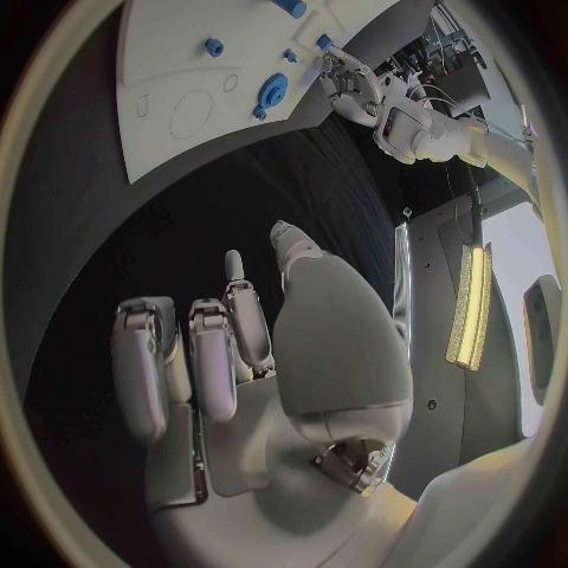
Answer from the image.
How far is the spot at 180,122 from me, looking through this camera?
138 mm.
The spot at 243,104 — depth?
197 mm.
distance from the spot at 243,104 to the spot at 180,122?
114 mm.
